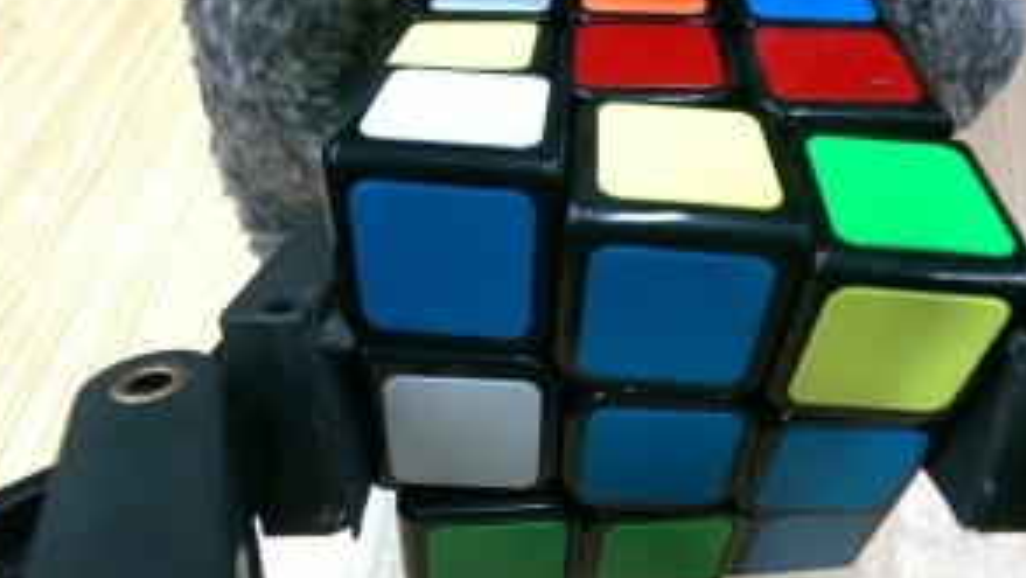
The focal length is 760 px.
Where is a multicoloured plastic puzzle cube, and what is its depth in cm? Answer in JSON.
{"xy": [688, 264], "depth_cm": 6.7}
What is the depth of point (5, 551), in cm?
6.7
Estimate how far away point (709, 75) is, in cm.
8.1
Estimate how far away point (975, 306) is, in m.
0.069
